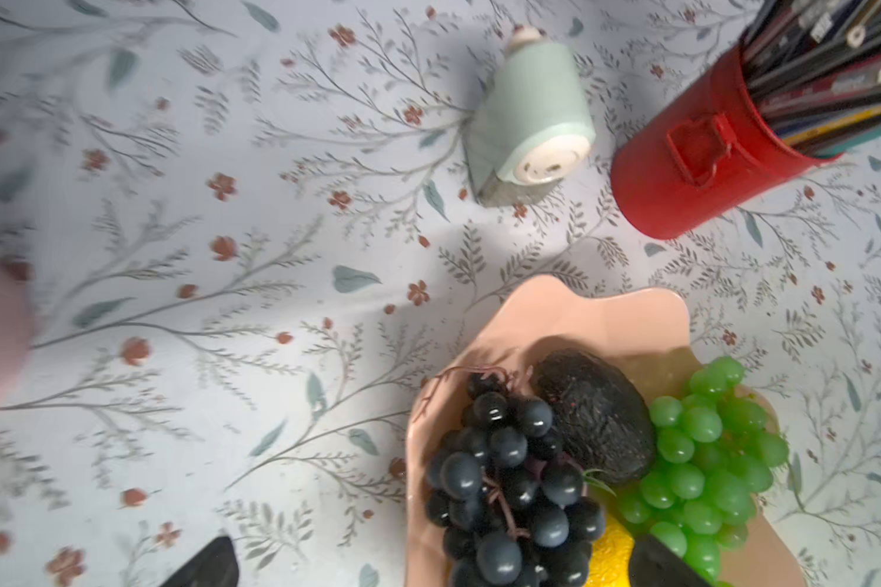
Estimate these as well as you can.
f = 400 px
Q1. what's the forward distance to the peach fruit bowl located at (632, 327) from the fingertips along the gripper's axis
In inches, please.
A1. ~6.8 inches

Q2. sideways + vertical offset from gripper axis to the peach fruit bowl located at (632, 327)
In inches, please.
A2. right 5.4 inches, down 1.1 inches

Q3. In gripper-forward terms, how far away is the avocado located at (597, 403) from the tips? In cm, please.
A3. ~12.5 centimeters

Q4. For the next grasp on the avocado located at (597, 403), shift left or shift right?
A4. right

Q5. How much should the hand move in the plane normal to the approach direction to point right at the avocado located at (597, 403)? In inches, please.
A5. right 3.9 inches, down 2.0 inches

